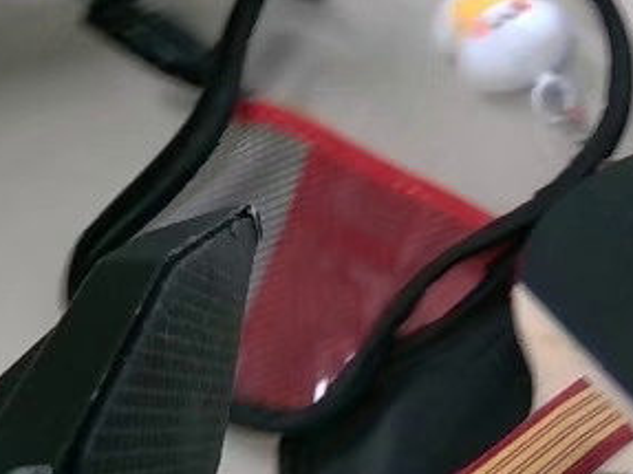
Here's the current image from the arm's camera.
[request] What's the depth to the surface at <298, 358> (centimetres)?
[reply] It's 30.2 centimetres away.
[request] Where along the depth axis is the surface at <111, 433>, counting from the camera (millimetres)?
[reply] It's roughly 69 millimetres from the lens.
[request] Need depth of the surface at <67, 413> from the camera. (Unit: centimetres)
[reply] It's roughly 6.8 centimetres from the lens.
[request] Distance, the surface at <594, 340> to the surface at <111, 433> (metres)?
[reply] Somewhere around 0.253 metres.
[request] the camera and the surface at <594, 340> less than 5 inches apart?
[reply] no
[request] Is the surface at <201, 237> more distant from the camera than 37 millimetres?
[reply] yes
